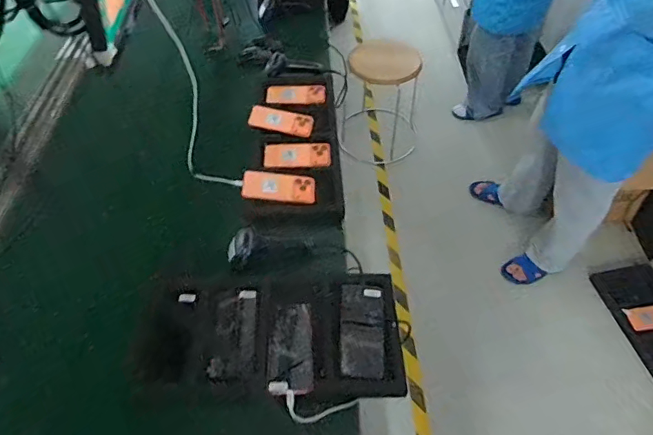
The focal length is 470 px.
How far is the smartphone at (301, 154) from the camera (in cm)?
119.9
